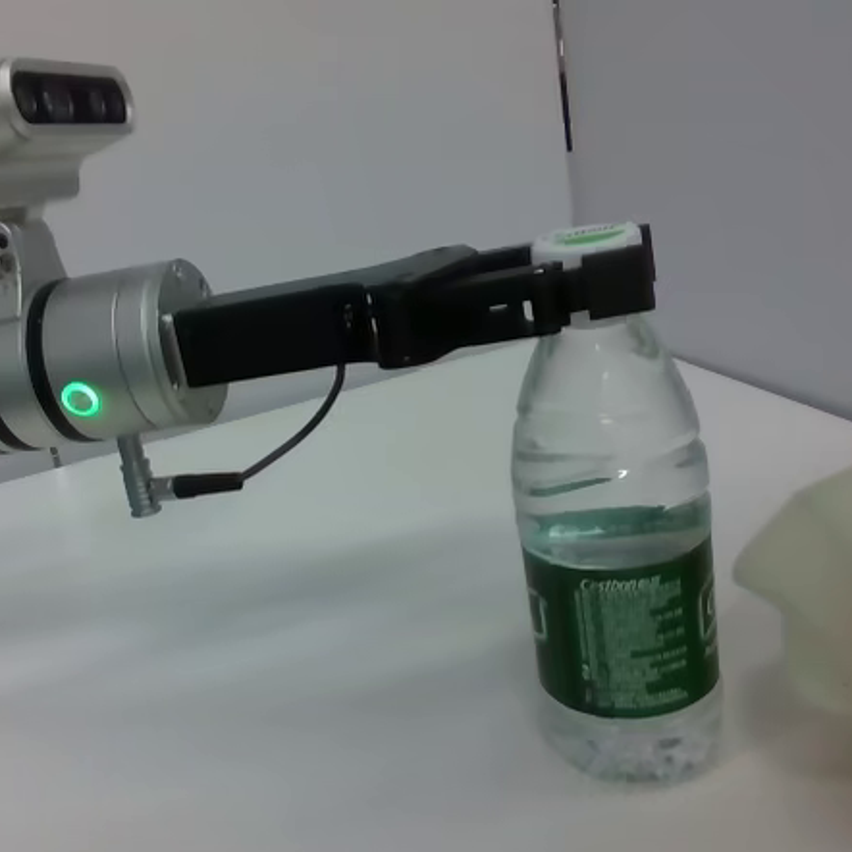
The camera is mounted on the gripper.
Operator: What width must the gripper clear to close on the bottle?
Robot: roughly 5.6 cm
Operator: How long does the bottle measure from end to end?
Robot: roughly 15.3 cm
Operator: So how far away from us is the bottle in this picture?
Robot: roughly 34.6 cm
